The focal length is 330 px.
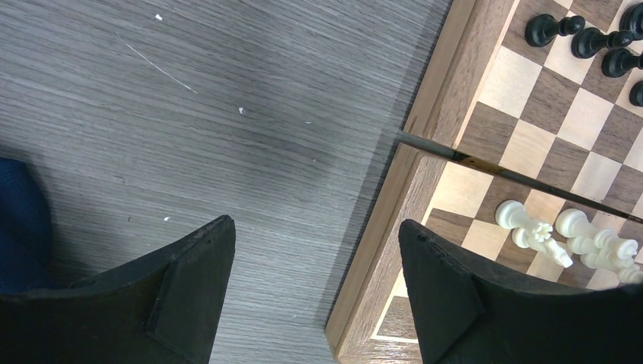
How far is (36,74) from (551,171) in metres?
0.28

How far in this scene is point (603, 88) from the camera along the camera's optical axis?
0.19 meters

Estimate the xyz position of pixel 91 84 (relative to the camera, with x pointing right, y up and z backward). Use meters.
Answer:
(-0.109, 0.047, -0.153)

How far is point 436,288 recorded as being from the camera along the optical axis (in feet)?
0.33

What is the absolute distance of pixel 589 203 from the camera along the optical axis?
21.9cm

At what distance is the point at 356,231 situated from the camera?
21.0cm

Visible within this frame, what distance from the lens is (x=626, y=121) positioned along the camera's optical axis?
0.20 m

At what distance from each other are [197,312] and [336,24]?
148 millimetres

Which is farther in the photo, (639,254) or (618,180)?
(639,254)

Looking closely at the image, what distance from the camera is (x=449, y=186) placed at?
18.3 cm

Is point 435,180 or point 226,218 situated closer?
point 226,218

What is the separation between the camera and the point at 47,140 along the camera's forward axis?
156 millimetres

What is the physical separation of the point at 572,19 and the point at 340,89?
11.3 cm

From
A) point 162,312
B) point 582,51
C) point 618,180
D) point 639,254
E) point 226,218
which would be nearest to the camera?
point 162,312

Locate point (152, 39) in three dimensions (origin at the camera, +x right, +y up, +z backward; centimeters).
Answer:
(-8.0, 6.8, -15.3)

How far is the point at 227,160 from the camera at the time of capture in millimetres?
178
